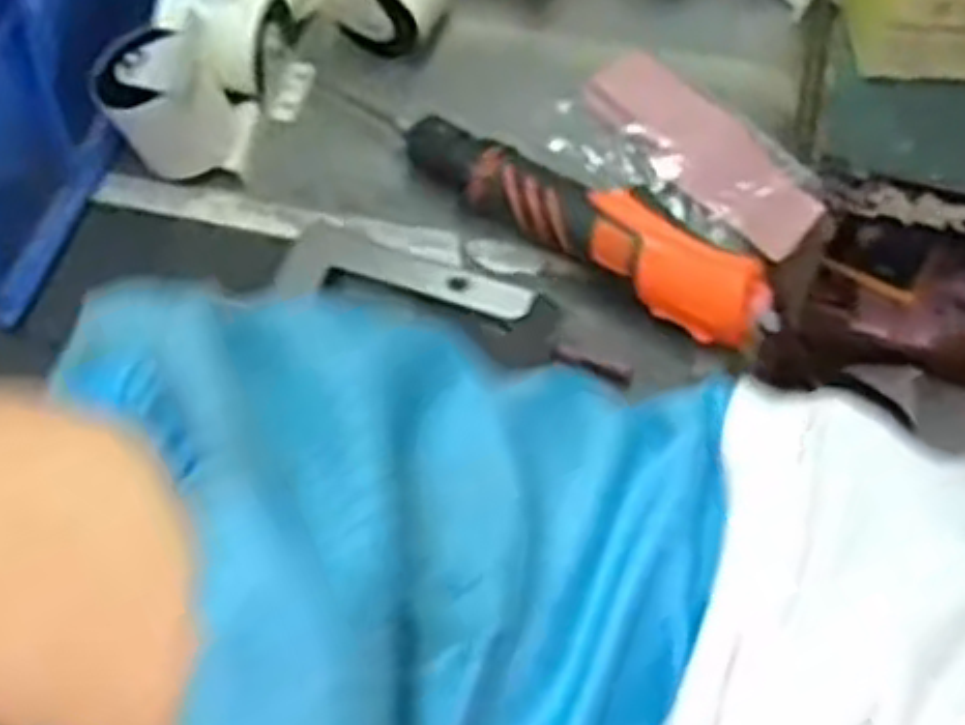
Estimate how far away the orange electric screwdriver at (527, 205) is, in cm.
76.1
